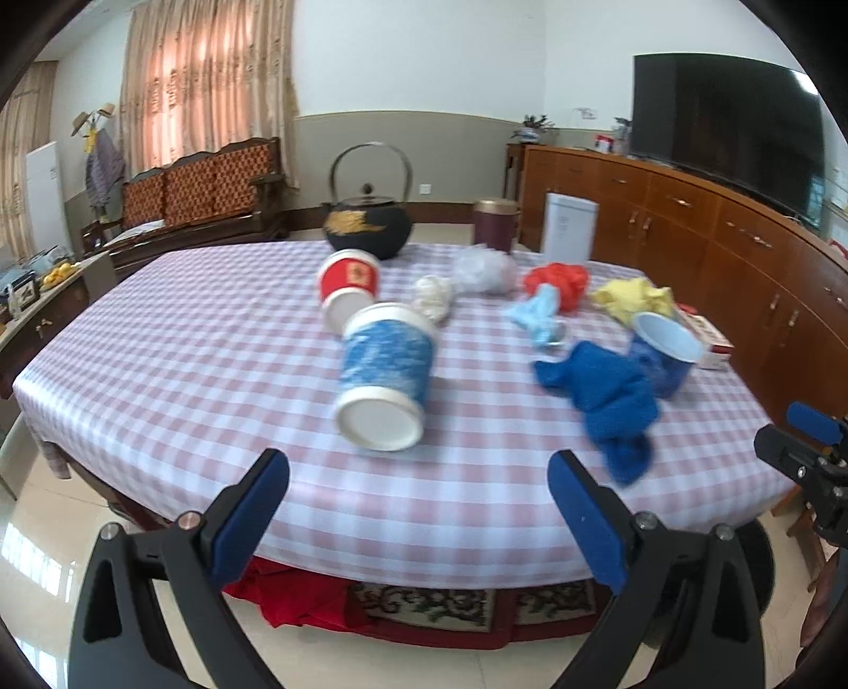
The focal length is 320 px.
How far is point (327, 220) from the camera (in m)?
0.463
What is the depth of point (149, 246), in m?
1.585
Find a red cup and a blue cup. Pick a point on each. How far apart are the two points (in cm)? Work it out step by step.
Red cup: at (349, 276), depth ≈ 30.3 cm
Blue cup: at (669, 357), depth ≈ 21.3 cm
Offset across the image ≈ 29.2 cm
Depth offset = 30.3 - 21.3 = 9.0 cm
Straight-line distance = sqrt(offset across the image^2 + depth offset^2) = sqrt(29.2^2 + 9.0^2) = 30.6 cm
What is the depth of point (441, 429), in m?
0.220
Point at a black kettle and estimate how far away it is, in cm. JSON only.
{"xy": [372, 223], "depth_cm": 44.0}
